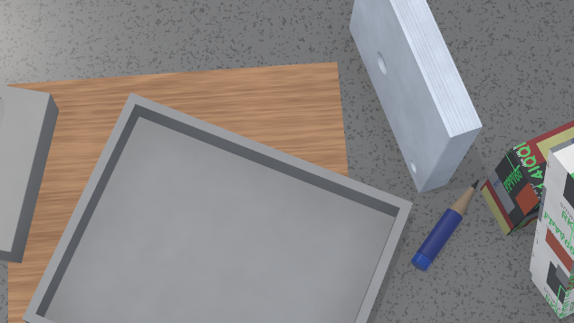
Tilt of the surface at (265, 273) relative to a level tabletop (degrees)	0
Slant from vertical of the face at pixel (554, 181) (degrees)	0
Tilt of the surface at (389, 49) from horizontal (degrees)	90
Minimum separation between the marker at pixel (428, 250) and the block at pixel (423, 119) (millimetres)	16
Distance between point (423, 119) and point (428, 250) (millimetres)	122
